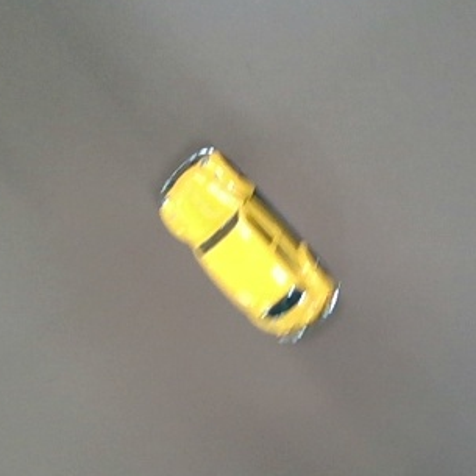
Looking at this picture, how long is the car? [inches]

4.2 inches

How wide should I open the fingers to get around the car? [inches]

1.9 inches

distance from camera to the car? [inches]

11.9 inches

